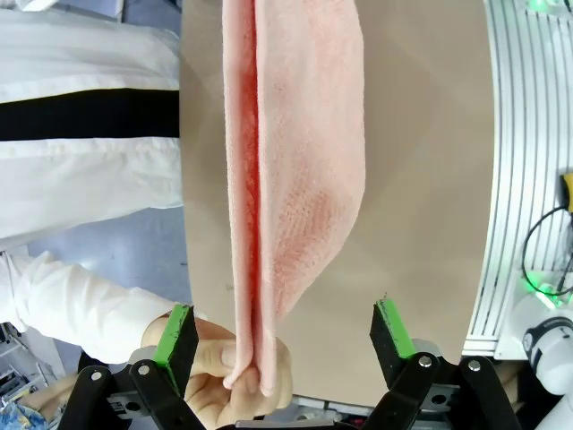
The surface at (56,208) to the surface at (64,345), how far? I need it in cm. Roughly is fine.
They're about 312 centimetres apart.

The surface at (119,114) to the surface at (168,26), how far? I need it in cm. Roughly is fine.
They're about 143 centimetres apart.

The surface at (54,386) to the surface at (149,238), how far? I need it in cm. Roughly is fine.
They're about 163 centimetres apart.

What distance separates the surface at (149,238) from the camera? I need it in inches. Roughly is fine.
The depth is 72 inches.

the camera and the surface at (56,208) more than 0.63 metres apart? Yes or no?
no

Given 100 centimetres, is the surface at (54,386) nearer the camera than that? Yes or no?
no

